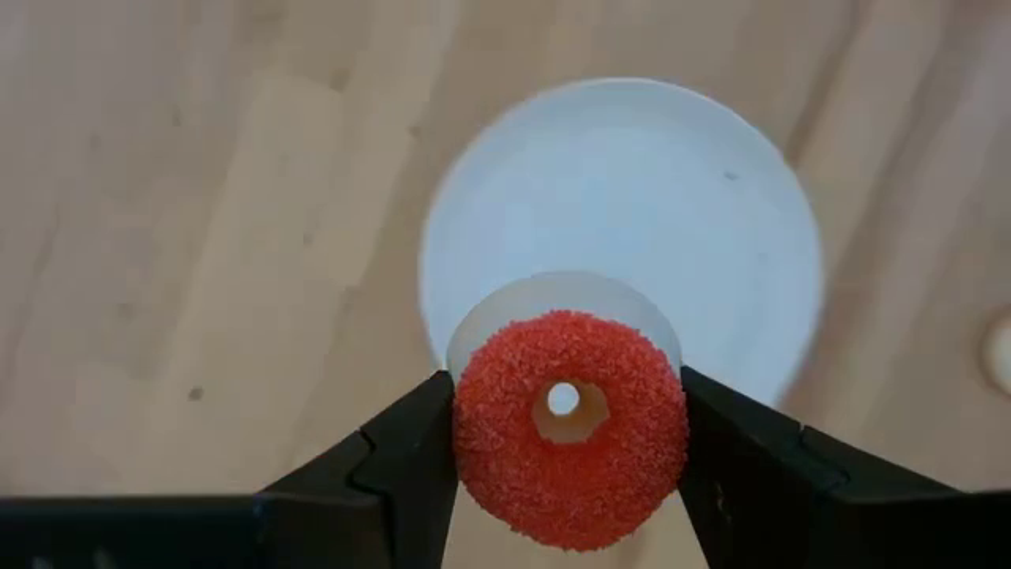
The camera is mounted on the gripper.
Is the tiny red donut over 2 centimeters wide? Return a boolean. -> True
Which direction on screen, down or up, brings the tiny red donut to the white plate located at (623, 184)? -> Up
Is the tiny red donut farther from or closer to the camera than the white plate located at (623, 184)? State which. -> Closer
